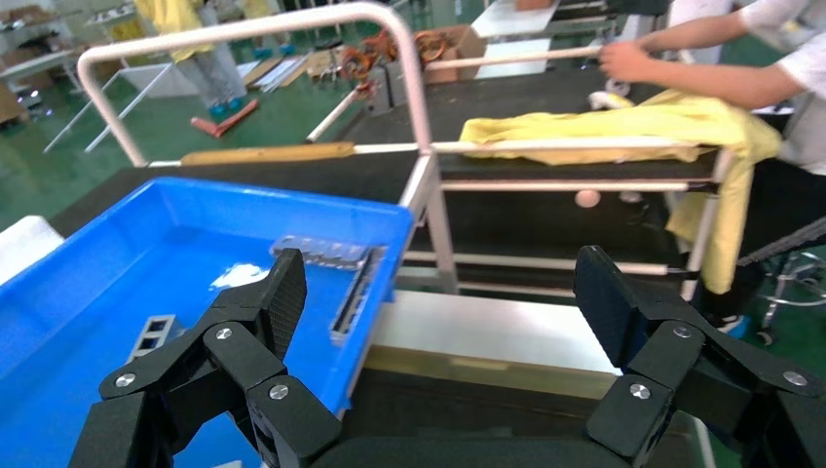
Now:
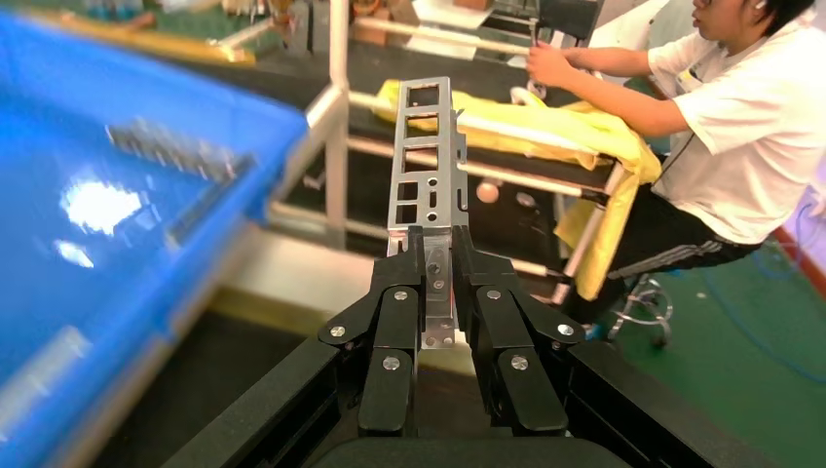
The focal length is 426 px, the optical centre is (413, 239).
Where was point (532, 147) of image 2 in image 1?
[622, 153]
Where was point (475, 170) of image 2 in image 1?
[569, 186]
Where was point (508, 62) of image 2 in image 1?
[583, 63]
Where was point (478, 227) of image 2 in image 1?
[585, 236]
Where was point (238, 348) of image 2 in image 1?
[388, 396]
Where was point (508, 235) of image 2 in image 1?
[617, 236]
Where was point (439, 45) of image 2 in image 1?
[509, 66]
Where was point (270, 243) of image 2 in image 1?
[395, 299]
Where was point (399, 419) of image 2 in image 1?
on the gripper
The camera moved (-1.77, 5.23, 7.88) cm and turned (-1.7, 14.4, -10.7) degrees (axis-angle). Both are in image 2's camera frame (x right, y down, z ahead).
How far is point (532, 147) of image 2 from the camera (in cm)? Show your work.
Same point in image 1: (622, 153)
Lens distortion: small
With the camera's turn undone = (622, 153) rotated by (1.7, -14.4, 10.7) degrees = (515, 175)
Shift in y = 175 - 147 = 28 px
Pixels from centre = 175 - 239 = -64 px
Depth = (focal length * move down - pixels from centre * move ahead) / shift = (426 * 5.23 - (-64) * 7.88) / 28 = (2227.98 - (-504.32)) / 28 = 2732.3 / 28 = 97.6 cm
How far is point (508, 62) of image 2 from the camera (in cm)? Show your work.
Same point in image 1: (583, 63)
Lens distortion: small
With the camera's turn undone = (583, 63) rotated by (1.7, -14.4, 10.7) degrees = (498, 84)
Shift in y = 84 - 62 = 22 px
Pixels from centre = 84 - 239 = -155 px
Depth = (focal length * move down - pixels from centre * move ahead) / shift = (426 * 5.23 - (-155) * 7.88) / 22 = (2227.98 - (-1221.4)) / 22 = 3449.38 / 22 = 156.8 cm
